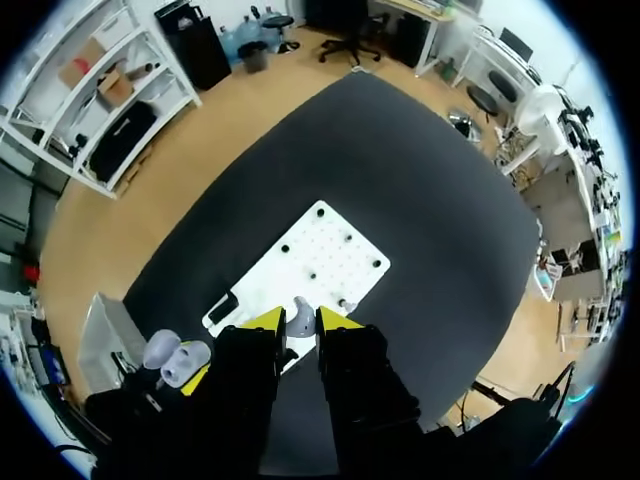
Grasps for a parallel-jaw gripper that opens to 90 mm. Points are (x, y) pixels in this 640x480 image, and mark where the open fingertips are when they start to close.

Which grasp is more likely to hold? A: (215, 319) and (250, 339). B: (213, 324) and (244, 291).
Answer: B

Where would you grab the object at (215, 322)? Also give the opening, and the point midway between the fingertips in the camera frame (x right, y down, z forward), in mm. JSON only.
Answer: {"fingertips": [[218, 298], [237, 317]], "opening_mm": 45, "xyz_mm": [-130, 122, 312]}

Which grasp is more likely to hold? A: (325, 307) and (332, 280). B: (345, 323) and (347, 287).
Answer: B

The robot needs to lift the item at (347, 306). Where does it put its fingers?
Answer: [[341, 315], [351, 294]]

